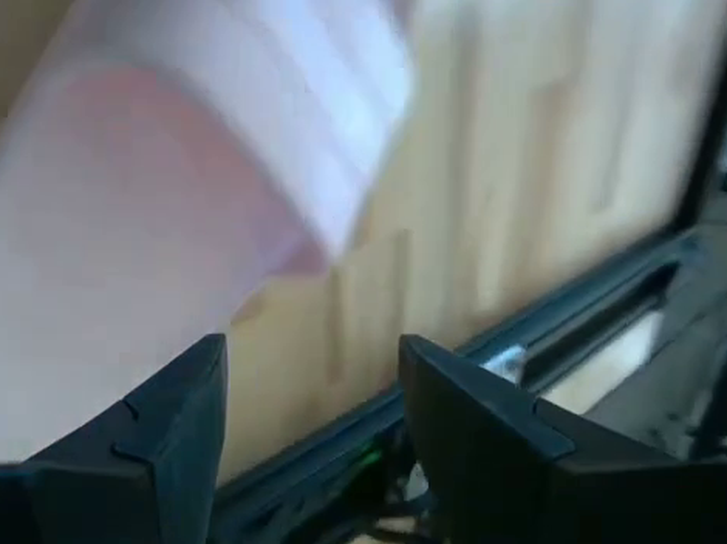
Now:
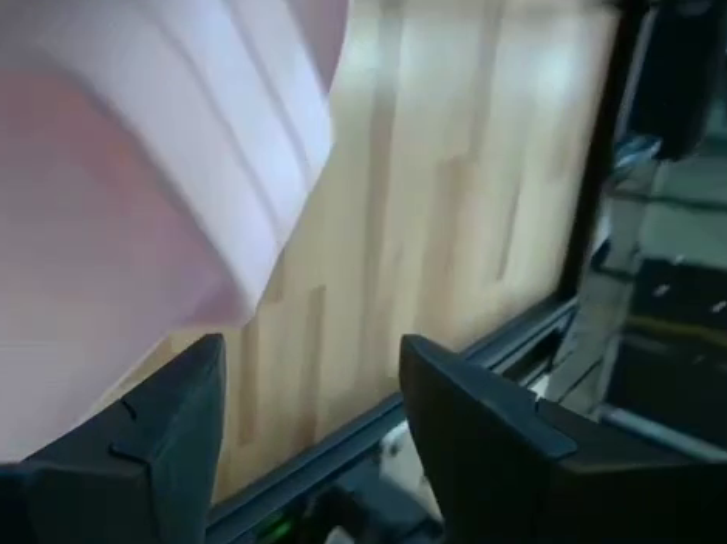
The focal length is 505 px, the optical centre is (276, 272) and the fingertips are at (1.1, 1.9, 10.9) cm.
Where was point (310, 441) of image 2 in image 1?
[396, 378]
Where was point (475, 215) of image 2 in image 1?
[575, 143]
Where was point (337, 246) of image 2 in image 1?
[422, 189]
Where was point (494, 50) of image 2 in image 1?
out of view
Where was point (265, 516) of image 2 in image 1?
[352, 447]
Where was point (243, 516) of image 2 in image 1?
[332, 448]
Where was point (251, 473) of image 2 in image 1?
[340, 408]
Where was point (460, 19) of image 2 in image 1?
out of view
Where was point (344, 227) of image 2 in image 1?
[428, 169]
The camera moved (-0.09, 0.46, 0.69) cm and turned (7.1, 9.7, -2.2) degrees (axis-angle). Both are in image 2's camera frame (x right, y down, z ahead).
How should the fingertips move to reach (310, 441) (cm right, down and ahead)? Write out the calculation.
Match in image 1: (396, 378)
Lens distortion: small
With the camera's turn undone = (396, 378) rotated by (-7.1, -9.7, 2.2) degrees = (305, 445)
Shift in x = 305 - 310 = -5 px, too small to triangulate
Estimated depth ≈ 27.3 cm
Right of the camera = (x - centre x) * depth / focal length = (310 - 276) * 27.3 / 505 = 1.8 cm
Down from the camera = (y - centre y) * depth / focal length = (441 - 272) * 27.3 / 505 = 9.1 cm
From the fingertips = (right, down, depth) - fingertips = (1.8, 9.1, 27.3) - (1.1, 1.9, 10.9) = (0.7, 7.2, 16.4) cm
Would closing now pinch that exact spot? no
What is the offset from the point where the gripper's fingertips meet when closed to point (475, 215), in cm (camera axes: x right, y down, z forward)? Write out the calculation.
Match in image 1: (575, 143)
Lens distortion: small
With the camera's turn undone = (575, 143) rotated by (-7.1, -9.7, 2.2) degrees = (467, 224)
Shift in y = 224 - 215 = 9 px, too small to triangulate
Estimated depth ≈ 33.5 cm
Right of the camera = (x - centre x) * depth / focal length = (475 - 276) * 33.5 / 505 = 13.2 cm
Down from the camera = (y - centre y) * depth / focal length = (215 - 272) * 33.5 / 505 = -3.8 cm
From the fingertips = (right, down, depth) - fingertips = (13.2, -3.8, 33.5) - (1.1, 1.9, 10.9) = (12.1, -5.7, 22.6) cm
Would closing now pinch that exact spot? no
